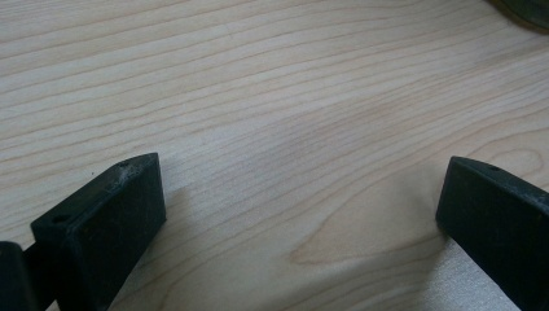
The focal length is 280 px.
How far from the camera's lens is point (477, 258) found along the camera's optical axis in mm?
72

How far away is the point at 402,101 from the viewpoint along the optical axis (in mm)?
117

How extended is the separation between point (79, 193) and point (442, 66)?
14.3 cm

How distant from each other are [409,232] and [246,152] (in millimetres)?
64

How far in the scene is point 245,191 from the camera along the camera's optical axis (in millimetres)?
100

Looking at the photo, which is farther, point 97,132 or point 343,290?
point 97,132

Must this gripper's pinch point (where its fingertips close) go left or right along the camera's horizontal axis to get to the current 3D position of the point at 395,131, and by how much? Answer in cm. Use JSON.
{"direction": "right", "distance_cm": 3.8}

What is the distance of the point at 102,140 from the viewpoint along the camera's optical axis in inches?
4.29

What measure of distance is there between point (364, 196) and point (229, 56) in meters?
0.084

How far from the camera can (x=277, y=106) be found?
11.5 centimetres

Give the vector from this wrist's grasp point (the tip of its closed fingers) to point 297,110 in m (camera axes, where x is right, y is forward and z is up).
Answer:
(0.000, 0.001, 0.026)

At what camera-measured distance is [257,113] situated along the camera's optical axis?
114 mm

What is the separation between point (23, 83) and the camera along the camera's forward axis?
0.395 ft

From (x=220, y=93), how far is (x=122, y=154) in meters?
0.045

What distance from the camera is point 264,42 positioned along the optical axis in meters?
0.131

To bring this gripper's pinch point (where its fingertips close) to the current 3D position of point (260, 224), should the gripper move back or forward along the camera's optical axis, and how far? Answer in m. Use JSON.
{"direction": "back", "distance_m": 0.018}

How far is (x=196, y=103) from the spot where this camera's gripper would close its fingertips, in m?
0.051

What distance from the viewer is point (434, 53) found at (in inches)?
5.03

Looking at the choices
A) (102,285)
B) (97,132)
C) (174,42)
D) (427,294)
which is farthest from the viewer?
(174,42)

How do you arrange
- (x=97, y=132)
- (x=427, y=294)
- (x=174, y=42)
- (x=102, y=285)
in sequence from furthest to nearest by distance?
1. (x=174, y=42)
2. (x=97, y=132)
3. (x=427, y=294)
4. (x=102, y=285)

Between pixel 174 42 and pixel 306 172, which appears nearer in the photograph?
pixel 306 172

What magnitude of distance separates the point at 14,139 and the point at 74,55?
0.147 feet

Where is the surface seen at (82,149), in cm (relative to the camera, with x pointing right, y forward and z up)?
(-7.4, 10.7, 0.2)

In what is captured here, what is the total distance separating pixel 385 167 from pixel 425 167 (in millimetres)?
15

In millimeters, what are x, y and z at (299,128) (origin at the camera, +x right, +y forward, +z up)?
(10, 111, 11)

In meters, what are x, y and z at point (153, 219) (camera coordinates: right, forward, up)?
(-0.035, 0.080, -0.018)
